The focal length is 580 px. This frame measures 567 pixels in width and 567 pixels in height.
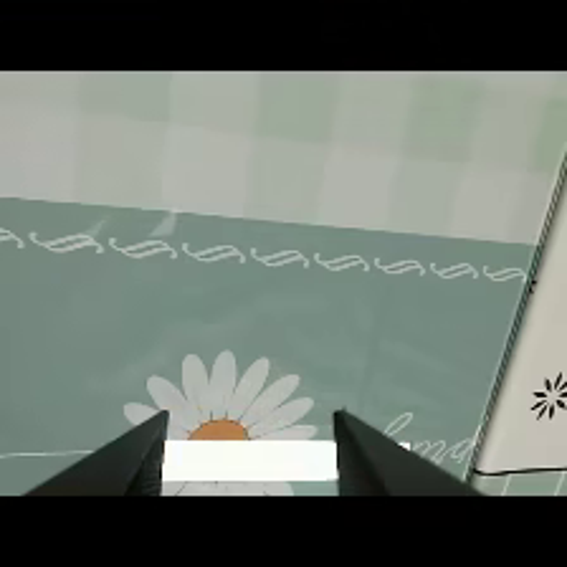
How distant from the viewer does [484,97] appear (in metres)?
0.304

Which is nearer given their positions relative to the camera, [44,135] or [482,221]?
[44,135]

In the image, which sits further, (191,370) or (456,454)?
(456,454)

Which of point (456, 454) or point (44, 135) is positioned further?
point (456, 454)

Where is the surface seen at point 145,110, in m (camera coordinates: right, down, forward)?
(-0.045, -0.093, 0.262)

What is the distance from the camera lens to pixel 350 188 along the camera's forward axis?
0.994 feet

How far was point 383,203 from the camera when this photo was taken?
31.1cm

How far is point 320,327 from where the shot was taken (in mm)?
330

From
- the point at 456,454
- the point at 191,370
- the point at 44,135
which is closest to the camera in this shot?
the point at 44,135

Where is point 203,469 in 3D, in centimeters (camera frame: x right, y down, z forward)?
(-2.5, 9.1, 34.4)

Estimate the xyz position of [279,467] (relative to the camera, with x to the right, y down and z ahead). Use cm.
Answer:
(2.1, 9.3, 35.8)

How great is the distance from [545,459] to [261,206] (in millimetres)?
281

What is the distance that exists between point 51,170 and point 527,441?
34.6 centimetres

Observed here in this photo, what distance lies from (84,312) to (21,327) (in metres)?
0.031

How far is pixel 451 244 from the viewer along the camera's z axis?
1.089ft

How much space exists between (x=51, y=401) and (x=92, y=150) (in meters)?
0.130

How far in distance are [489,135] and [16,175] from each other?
24.2cm

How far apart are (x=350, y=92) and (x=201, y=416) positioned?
18.9 cm

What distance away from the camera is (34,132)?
25.3 centimetres

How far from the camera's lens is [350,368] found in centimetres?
34.5

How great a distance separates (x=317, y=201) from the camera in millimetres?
301

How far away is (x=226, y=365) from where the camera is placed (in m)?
0.322

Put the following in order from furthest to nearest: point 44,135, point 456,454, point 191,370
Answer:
point 456,454
point 191,370
point 44,135
